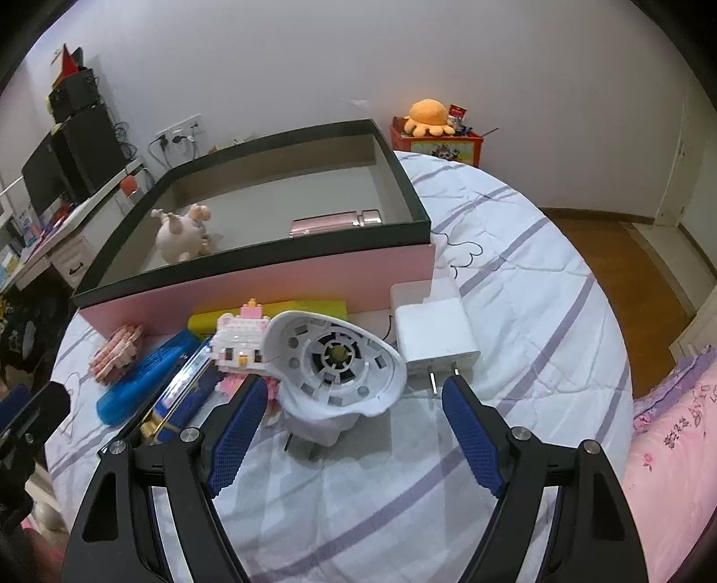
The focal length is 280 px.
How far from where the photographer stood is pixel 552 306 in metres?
0.150

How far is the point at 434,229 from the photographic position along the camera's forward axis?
0.692 feet

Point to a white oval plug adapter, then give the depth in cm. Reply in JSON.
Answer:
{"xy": [336, 359], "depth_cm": 11.7}

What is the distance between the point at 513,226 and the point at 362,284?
15.6 centimetres

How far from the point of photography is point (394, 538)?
86 millimetres

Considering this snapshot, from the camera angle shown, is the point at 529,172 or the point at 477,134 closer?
the point at 477,134

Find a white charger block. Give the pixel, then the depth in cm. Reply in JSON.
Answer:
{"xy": [433, 328], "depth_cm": 13.4}

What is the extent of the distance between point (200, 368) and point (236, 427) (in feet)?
0.243

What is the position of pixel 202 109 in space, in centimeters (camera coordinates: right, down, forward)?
(-62.4, -81.9, 79.6)

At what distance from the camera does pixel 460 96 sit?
2.794 ft

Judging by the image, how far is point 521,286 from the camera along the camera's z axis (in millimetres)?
164

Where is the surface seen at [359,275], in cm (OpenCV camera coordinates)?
(0.3, -1.7, 14.7)

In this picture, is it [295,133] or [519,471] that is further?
[295,133]

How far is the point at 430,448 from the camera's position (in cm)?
11.2

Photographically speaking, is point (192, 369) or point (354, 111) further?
point (354, 111)

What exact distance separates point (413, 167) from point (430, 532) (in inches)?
13.00

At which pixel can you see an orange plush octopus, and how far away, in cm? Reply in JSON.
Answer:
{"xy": [428, 117], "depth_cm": 79.1}

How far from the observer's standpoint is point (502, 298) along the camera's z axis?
0.525 ft

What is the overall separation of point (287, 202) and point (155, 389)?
21.3cm

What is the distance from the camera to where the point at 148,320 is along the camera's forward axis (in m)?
0.167

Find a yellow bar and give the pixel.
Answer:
(269, 310)
